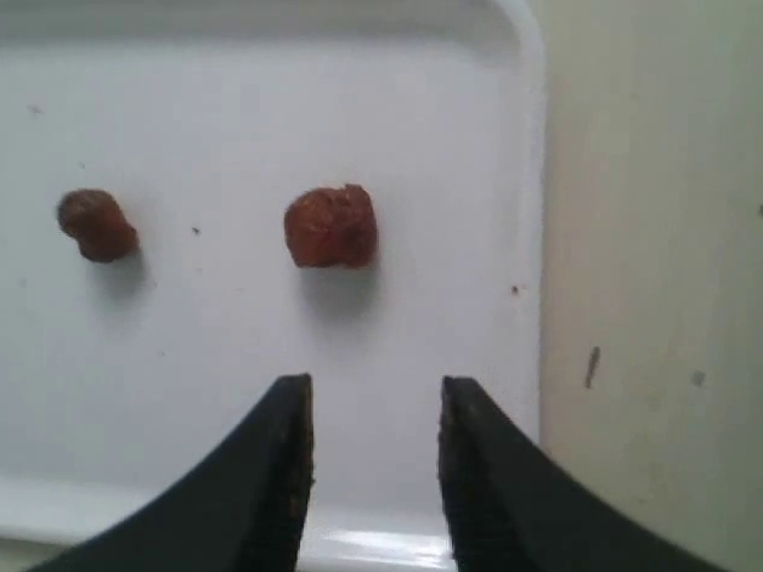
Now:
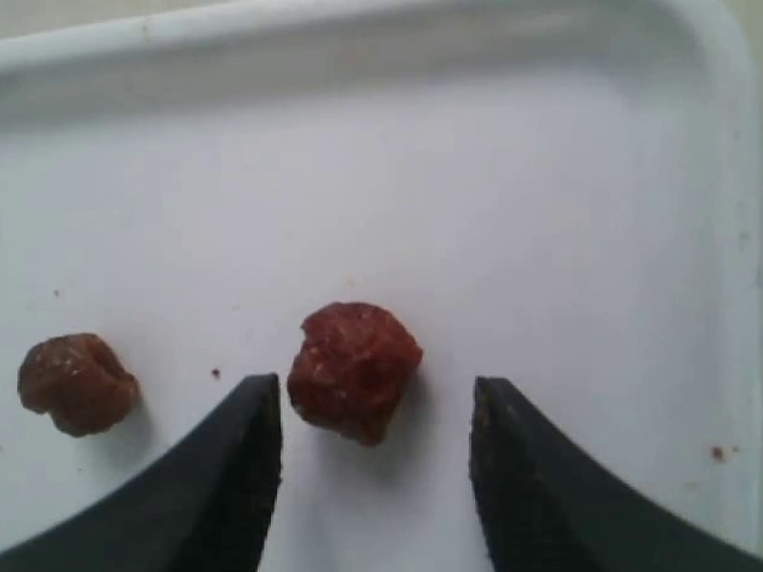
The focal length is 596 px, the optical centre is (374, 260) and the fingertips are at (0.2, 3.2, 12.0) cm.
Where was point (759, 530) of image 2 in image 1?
[538, 363]
